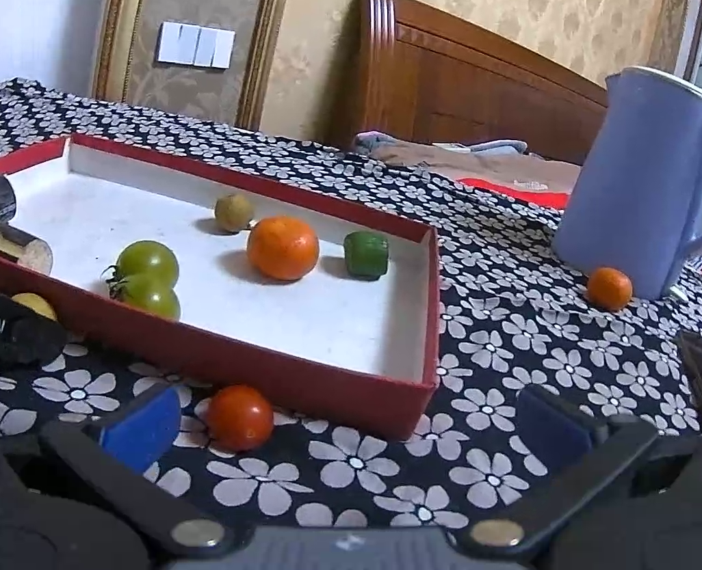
What depth does the camera see the spot at pixel (601,205) at (mm)? Roughly is fine.
Answer:
485 millimetres
Of the spot at pixel (27,396) and the spot at pixel (199,46), is the latter farther from the camera? Return a boolean.
Answer:
true
Find the depth of the spot at pixel (449,95). I need it in mm. Roughly is fine.
Answer:
1438 millimetres
Find out if the spot at pixel (398,426) is farther than 400 millimetres from the camera
Return a boolean.
Answer:
false
Distance of the spot at pixel (224,88) from the lens (mm)? Roughly is fine.
Answer:
1113 millimetres
Calculate the distance from the spot at pixel (27,396) to the spot at pixel (204,453). I need it in mm. Roughly is fine.
Answer:
77 millimetres
